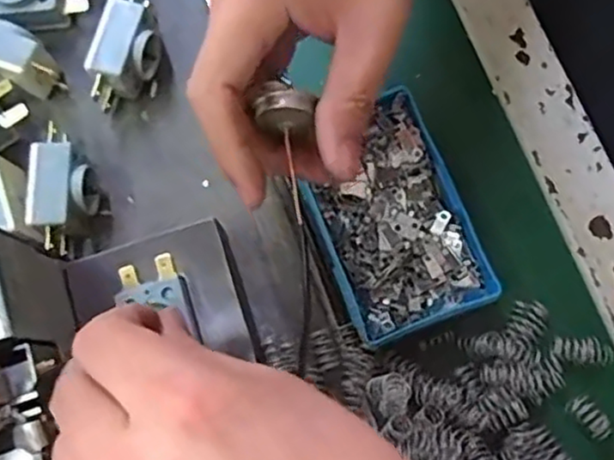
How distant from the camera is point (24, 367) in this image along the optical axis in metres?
0.227

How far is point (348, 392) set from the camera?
28.0 centimetres

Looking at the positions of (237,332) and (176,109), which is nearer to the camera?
(237,332)

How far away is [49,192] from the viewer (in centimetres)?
28.9

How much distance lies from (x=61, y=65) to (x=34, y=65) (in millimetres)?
24

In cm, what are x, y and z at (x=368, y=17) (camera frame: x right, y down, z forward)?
(2.2, -7.6, 23.5)

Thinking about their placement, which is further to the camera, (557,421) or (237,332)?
(557,421)

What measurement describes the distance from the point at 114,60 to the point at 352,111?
0.406 ft

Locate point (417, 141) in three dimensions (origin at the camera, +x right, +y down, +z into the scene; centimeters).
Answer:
(5.5, -4.4, 32.6)

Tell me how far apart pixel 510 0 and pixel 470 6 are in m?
0.023

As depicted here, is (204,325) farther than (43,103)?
No

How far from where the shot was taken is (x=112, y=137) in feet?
1.055

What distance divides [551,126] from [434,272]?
4.12 inches

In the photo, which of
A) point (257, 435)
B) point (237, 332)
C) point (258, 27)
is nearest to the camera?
point (257, 435)

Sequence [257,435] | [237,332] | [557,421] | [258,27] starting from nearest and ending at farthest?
[257,435] → [258,27] → [237,332] → [557,421]

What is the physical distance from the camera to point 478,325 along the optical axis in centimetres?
32.0

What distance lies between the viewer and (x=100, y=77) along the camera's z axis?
0.302 m

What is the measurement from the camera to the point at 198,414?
177 millimetres

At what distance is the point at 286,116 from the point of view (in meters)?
0.246

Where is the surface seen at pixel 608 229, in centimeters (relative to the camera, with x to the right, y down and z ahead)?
(15.4, 0.0, 32.9)

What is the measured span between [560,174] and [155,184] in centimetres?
20.4

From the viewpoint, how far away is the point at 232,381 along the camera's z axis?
188 millimetres

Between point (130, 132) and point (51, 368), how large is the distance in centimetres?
12.9
